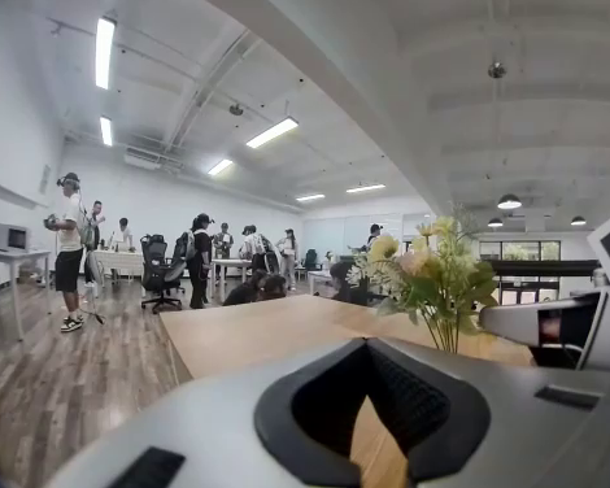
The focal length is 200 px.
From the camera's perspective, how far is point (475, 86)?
5.086 feet

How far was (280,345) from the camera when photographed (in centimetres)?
52.7

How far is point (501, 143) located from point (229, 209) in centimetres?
677.2

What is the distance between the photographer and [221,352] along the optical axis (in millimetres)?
463

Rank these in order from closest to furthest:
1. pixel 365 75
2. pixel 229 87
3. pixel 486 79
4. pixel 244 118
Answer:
pixel 365 75, pixel 486 79, pixel 229 87, pixel 244 118

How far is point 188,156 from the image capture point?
14.994ft

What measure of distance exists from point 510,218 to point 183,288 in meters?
8.798

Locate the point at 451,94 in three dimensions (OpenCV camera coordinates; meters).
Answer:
(1.943, -2.221, 1.868)

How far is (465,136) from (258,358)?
4.418 metres

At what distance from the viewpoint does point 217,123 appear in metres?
3.468

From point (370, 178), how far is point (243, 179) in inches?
142.63

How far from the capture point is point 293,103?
282.5 centimetres

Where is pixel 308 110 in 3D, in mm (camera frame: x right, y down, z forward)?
(-43, -2235, 2976)

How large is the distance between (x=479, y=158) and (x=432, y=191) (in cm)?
194.1

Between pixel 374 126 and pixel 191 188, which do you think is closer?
pixel 374 126

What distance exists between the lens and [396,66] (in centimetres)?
146.7

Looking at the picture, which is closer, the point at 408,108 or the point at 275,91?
the point at 408,108

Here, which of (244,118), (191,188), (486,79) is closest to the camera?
(486,79)

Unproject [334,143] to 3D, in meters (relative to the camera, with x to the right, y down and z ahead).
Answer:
(0.545, -2.153, 3.886)

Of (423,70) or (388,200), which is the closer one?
(423,70)

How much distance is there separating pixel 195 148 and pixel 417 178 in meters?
4.913

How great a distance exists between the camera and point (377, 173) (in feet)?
16.235

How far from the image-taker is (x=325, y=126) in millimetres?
3356
